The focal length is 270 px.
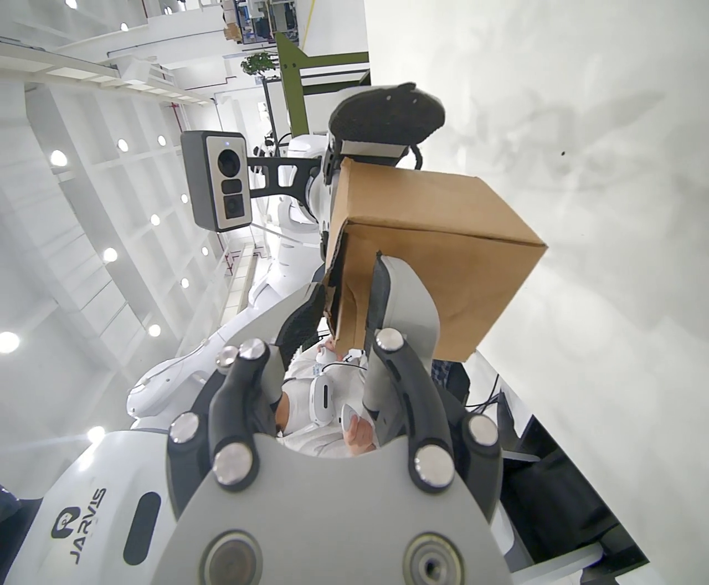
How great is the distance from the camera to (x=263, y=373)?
7.8 cm

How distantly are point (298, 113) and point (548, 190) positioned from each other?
29.84 inches

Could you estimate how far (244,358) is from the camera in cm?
7.8

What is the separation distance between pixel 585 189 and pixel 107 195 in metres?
5.50

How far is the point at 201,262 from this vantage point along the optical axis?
233.72 inches

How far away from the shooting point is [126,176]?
4266mm

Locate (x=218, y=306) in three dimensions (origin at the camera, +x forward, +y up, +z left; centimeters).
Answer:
(595.3, -63.9, 298.2)

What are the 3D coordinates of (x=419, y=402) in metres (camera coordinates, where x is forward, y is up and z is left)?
(0.067, -0.032, -0.018)

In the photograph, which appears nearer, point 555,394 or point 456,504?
point 456,504

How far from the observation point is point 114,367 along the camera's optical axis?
3.60 metres

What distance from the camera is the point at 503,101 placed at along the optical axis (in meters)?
0.23

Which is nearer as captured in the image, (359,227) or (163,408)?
(359,227)

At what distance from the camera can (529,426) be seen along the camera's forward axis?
60.9 cm

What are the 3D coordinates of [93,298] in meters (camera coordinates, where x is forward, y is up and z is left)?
(3.541, -0.296, 3.643)

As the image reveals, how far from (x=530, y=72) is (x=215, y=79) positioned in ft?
23.13

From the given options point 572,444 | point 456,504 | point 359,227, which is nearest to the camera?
point 456,504

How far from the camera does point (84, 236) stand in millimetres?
3586

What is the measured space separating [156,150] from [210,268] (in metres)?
2.65

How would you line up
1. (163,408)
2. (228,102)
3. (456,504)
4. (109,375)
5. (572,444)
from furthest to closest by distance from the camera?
(228,102) > (109,375) > (163,408) > (572,444) > (456,504)

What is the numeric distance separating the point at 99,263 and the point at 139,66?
311.7 centimetres

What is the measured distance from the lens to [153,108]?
5110mm

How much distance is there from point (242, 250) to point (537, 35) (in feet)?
23.32

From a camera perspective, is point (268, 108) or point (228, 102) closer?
point (268, 108)
